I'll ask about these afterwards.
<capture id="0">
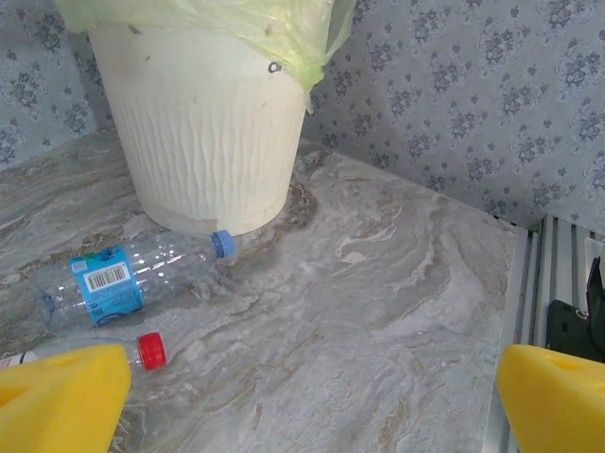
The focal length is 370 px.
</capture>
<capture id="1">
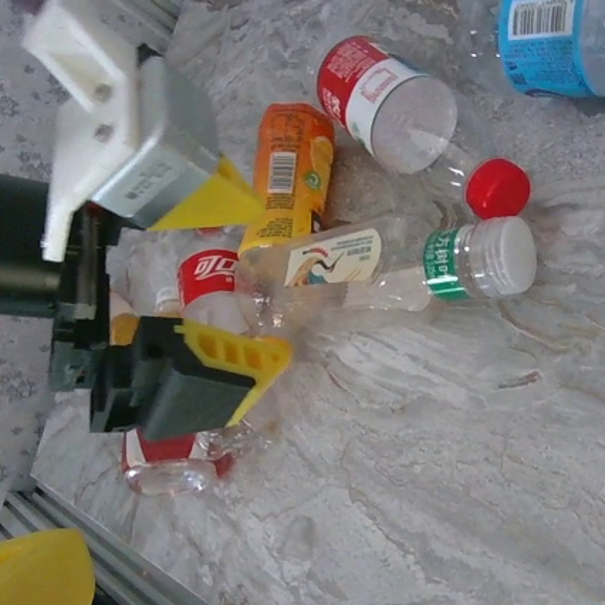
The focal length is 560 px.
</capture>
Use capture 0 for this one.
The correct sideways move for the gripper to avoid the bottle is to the right.
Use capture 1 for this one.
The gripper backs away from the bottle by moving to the left.
